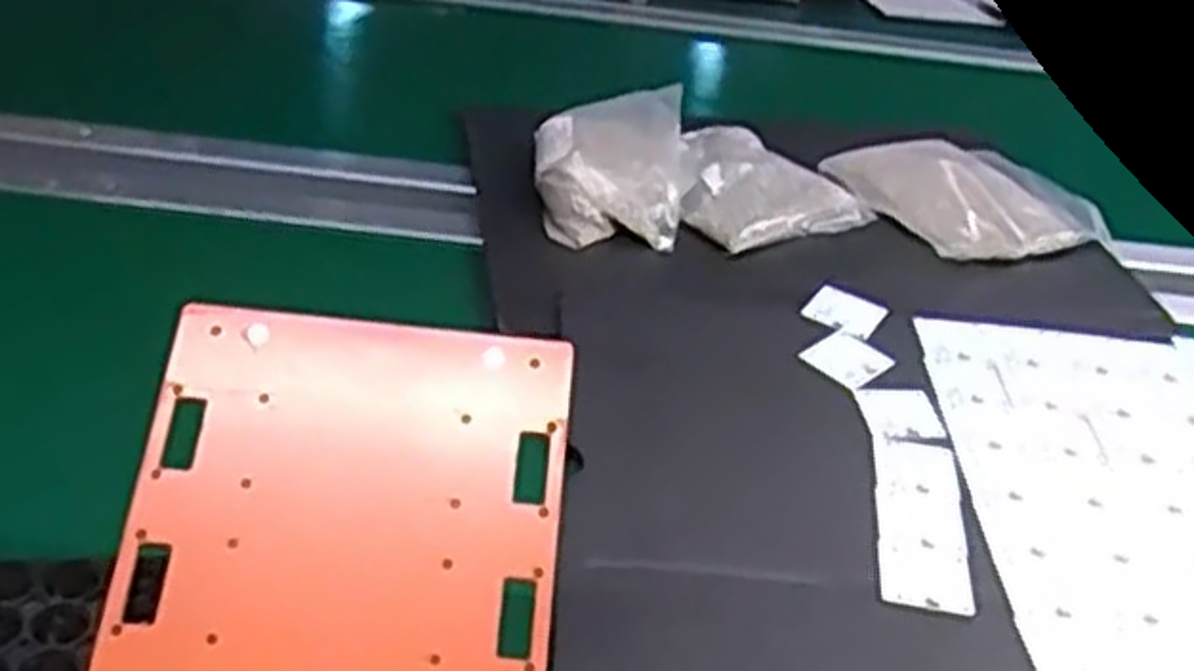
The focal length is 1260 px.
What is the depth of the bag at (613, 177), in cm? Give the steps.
Edge pixels: (666, 85), (665, 251)
Real size ≈ 12.6 cm
Size in the image = √((666 − 665)² + (251 − 85)²) = 166 px
Distance = focal length × real size ÷ size in the image = 1260 × 12.6 ÷ 166 = 95.6 cm
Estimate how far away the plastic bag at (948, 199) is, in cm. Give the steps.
Edge pixels: (817, 170), (1111, 238)
Real size ≈ 24.3 cm
Size in the image = √((1111 − 817)² + (238 − 170)²) = 302 px
Distance = focal length × real size ÷ size in the image = 1260 × 24.3 ÷ 302 = 101.4 cm
